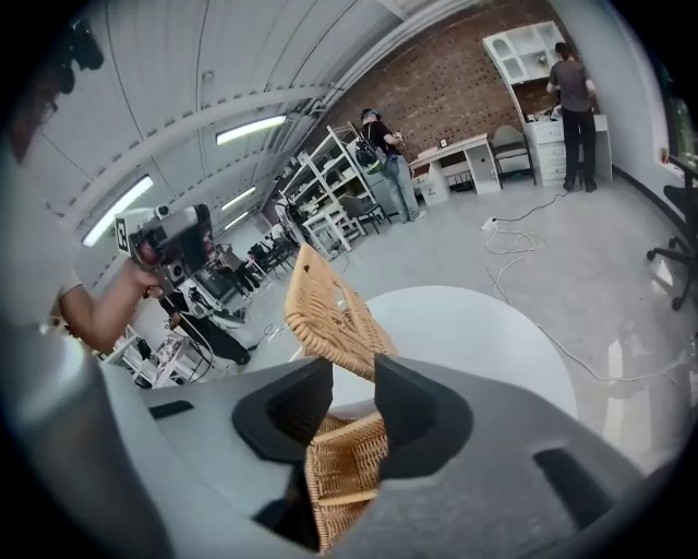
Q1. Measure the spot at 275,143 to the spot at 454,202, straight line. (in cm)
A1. roughly 389.0 cm

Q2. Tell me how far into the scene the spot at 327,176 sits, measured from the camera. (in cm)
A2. Approximately 348.3 cm.

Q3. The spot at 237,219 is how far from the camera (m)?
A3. Looks like 4.860 m.

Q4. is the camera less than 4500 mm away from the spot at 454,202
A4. yes

